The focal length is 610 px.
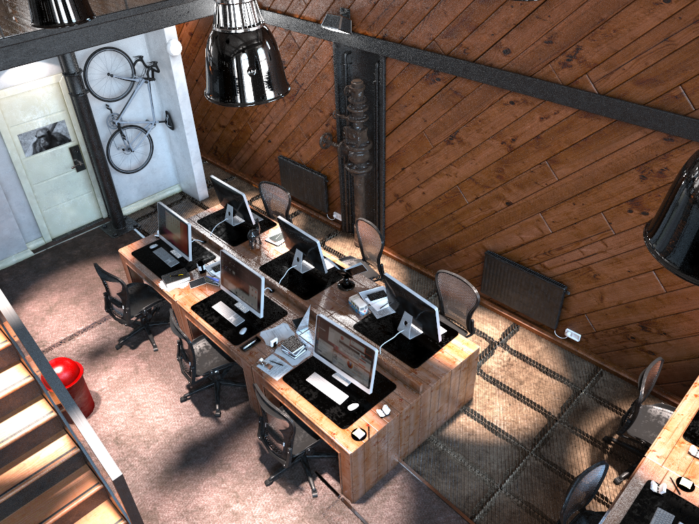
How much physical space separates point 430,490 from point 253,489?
5.26 feet

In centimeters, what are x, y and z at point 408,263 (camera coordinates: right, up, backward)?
(79, -2, -810)

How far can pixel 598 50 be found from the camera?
5119 millimetres

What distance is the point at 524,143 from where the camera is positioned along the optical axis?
6.06 m

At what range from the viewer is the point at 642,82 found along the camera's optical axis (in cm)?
499

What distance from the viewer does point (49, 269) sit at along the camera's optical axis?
833 centimetres

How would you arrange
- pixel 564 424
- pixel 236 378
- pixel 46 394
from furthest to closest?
pixel 236 378 > pixel 564 424 > pixel 46 394

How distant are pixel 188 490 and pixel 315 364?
1.62 metres

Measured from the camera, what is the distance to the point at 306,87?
804cm

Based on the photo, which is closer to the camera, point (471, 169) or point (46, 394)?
point (46, 394)

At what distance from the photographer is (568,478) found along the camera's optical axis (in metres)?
5.52

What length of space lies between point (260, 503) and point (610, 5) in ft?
16.9

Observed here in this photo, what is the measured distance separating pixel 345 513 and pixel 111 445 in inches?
95.7

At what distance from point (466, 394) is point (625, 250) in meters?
2.09

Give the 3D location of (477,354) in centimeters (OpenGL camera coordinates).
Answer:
(125, -90, -590)

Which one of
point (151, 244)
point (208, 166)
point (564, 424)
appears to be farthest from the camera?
point (208, 166)

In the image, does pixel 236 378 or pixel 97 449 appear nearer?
pixel 97 449

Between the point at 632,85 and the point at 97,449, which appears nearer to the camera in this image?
the point at 97,449

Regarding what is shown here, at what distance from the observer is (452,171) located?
689 cm

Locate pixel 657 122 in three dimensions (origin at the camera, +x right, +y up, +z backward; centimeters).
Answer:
(255, 115, -500)

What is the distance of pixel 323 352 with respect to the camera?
18.3 ft

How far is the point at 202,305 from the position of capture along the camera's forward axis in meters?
6.48

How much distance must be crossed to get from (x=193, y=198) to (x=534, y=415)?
626 centimetres
